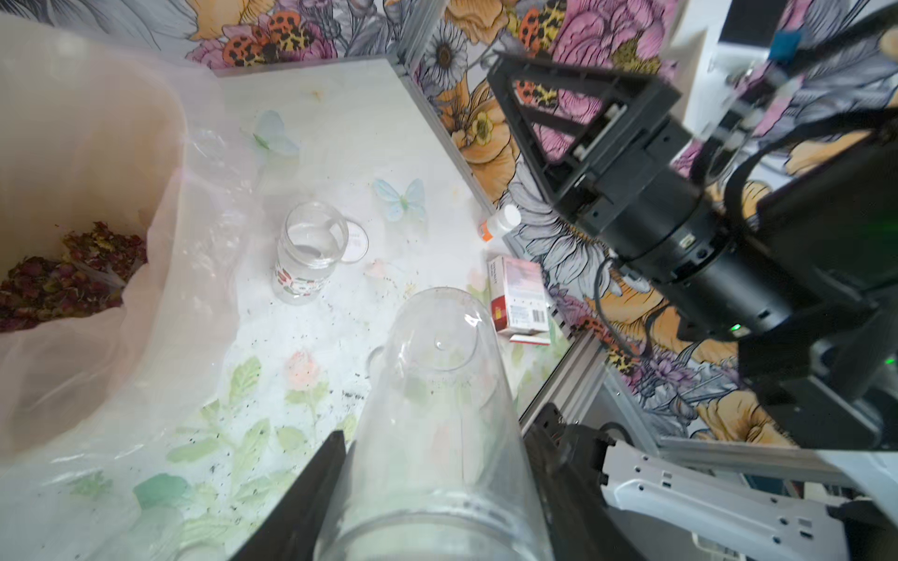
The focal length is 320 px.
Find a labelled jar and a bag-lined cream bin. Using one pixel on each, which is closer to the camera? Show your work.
Labelled jar: pixel (305, 257), depth ≈ 31.4 cm
Bag-lined cream bin: pixel (86, 193), depth ≈ 26.3 cm
Comparison: 26.3 < 31.4
Closer to the camera: bag-lined cream bin
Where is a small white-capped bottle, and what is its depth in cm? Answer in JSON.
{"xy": [500, 223], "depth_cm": 60.2}
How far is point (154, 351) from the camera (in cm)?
14.8
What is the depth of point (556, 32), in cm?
53.2
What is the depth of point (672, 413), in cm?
68.0
